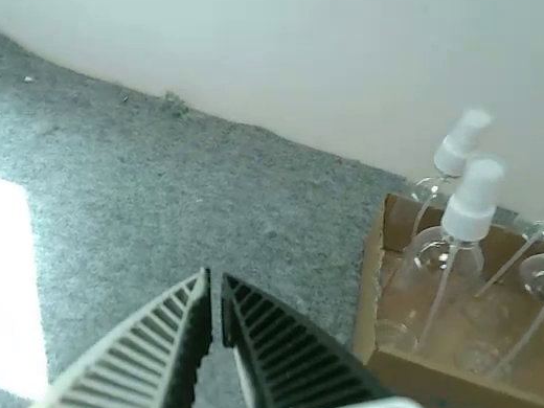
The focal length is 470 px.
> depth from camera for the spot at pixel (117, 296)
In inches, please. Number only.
11.8
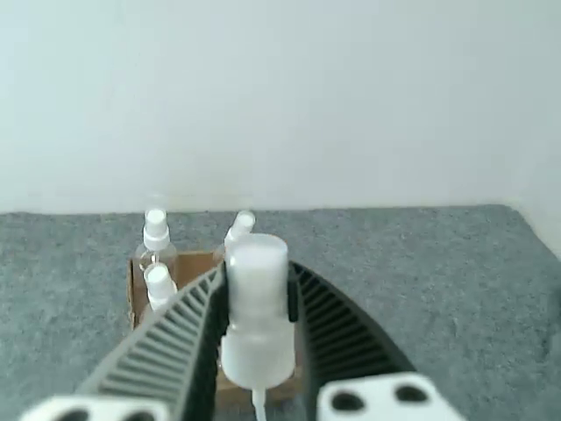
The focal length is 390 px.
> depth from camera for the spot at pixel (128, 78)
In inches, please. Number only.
17.7
